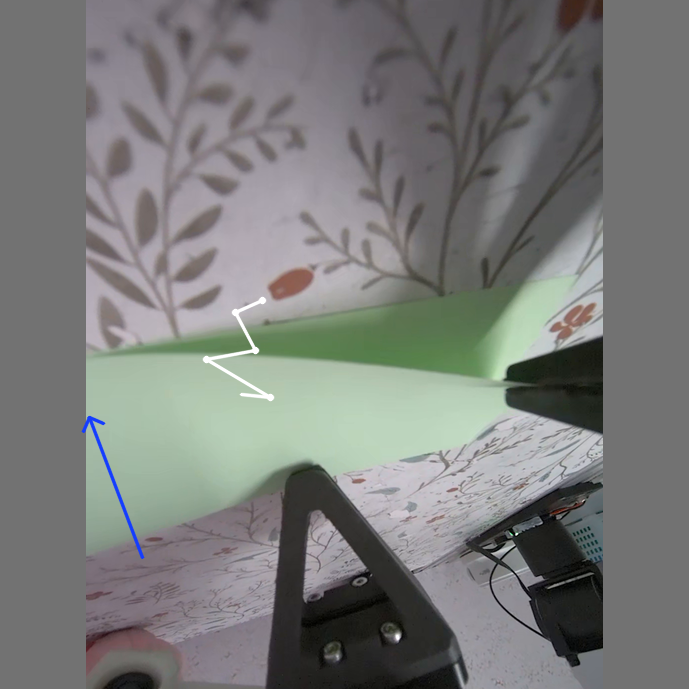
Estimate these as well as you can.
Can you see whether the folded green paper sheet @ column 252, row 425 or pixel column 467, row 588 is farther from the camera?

Pixel column 467, row 588.

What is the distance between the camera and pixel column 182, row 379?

8.1 cm.

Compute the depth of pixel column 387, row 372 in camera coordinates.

10.5 cm.

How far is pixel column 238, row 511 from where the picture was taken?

15.1 cm.

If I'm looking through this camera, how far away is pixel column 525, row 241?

8.6 cm.

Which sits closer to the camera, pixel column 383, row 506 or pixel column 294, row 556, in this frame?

Pixel column 294, row 556.

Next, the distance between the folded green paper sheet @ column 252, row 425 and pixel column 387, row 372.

4.3 cm.

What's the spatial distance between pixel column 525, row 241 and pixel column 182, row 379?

8.5 cm.

